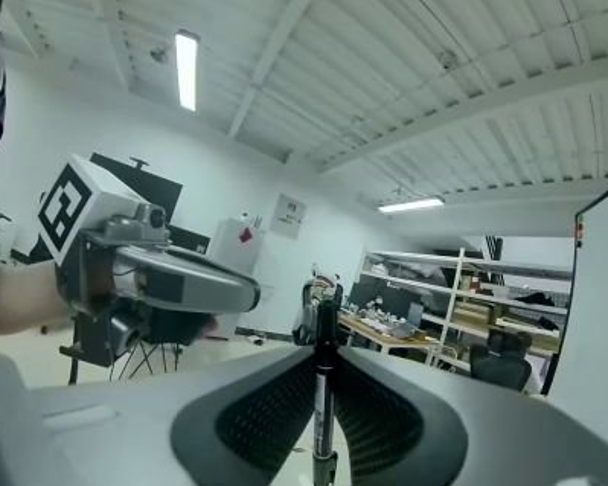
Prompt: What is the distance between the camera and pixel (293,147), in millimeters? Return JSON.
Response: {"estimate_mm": 3402}

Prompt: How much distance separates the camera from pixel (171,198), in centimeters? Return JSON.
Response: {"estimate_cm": 257.2}

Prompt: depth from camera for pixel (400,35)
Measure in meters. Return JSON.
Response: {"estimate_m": 1.179}

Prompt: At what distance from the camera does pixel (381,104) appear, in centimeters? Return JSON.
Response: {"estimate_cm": 193.4}

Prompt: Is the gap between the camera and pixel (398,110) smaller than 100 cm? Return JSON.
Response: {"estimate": false}

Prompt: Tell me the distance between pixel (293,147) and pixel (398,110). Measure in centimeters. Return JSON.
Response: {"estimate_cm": 183.6}

